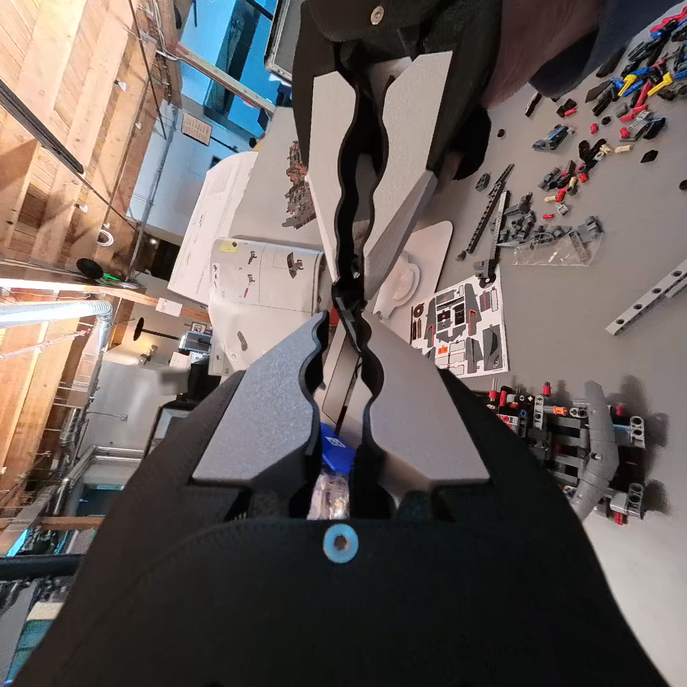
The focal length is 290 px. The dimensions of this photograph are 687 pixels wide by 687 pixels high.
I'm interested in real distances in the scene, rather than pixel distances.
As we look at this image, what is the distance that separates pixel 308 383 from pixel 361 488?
0.17 metres

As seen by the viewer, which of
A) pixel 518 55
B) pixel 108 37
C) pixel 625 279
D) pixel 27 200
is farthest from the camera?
pixel 108 37

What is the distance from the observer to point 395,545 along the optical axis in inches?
1.93

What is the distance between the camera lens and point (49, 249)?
4.31 meters

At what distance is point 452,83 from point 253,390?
13.5 centimetres

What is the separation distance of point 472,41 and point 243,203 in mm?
460

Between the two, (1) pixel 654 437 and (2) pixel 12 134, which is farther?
(2) pixel 12 134

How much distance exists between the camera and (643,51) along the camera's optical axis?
29.7cm

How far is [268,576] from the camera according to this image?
0.148ft

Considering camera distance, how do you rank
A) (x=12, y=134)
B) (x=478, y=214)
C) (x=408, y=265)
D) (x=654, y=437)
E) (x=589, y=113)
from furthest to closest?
1. (x=12, y=134)
2. (x=408, y=265)
3. (x=478, y=214)
4. (x=589, y=113)
5. (x=654, y=437)

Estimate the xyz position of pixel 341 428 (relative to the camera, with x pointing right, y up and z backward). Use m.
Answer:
(-0.004, -0.178, -0.601)

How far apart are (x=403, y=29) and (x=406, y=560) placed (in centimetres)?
17.4

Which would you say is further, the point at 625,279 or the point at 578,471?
the point at 625,279

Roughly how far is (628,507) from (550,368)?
127 mm

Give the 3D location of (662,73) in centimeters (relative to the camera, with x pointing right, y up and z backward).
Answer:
(30.8, 26.1, -27.8)

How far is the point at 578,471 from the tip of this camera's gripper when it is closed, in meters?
0.24

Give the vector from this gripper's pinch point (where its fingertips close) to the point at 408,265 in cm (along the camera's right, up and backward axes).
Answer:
(12.3, 13.3, -39.7)

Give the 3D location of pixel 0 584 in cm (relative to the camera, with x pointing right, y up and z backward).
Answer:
(-547.1, -384.2, -460.3)

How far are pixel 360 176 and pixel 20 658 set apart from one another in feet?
27.06

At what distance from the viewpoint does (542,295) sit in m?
0.32

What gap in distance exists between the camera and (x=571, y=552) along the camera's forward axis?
51 mm

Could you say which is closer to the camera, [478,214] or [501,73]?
[501,73]

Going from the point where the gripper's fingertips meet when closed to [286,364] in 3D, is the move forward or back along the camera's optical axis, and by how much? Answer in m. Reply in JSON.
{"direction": "back", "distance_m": 0.054}

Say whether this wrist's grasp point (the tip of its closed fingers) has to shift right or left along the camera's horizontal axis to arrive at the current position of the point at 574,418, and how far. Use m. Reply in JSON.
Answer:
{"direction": "right", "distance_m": 0.204}

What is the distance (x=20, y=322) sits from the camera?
3000 mm

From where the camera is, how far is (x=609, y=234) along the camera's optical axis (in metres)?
0.28

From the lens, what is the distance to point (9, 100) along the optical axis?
2526mm
